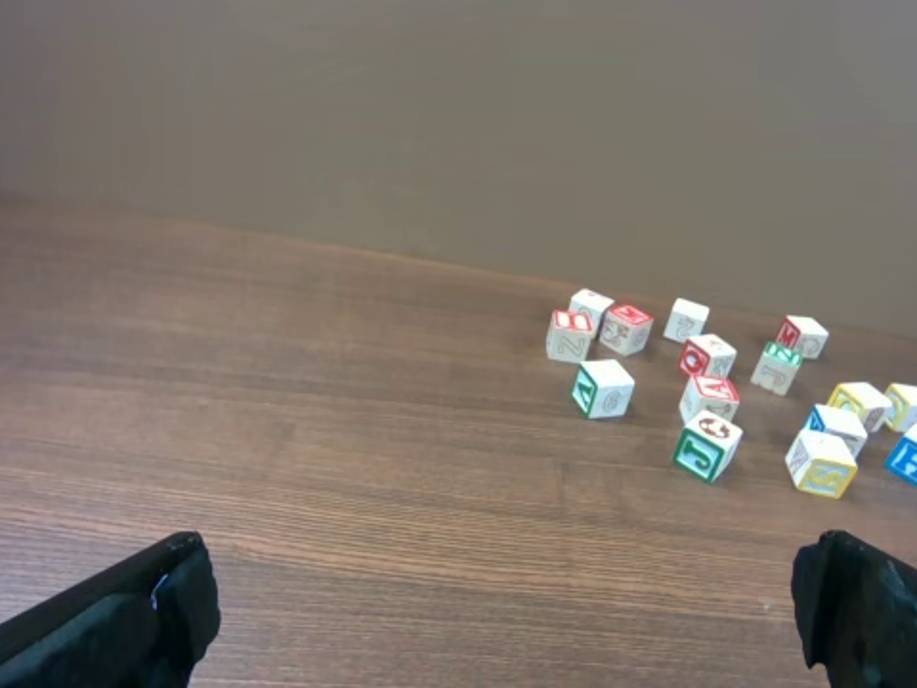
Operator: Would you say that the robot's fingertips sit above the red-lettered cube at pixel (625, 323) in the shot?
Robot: no
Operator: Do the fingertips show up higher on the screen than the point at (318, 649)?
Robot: yes
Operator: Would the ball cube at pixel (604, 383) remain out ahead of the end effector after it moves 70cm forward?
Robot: no
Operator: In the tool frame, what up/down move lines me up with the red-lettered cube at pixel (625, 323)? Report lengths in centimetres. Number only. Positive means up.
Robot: -13.5
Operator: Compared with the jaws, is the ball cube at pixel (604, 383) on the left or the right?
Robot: right
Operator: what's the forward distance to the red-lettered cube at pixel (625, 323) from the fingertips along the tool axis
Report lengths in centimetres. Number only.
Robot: 39.1
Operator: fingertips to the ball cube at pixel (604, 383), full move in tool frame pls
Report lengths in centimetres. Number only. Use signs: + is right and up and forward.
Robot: +5.9, -13.3, +29.1
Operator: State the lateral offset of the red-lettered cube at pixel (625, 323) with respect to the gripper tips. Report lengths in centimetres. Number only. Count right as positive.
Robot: +8.9
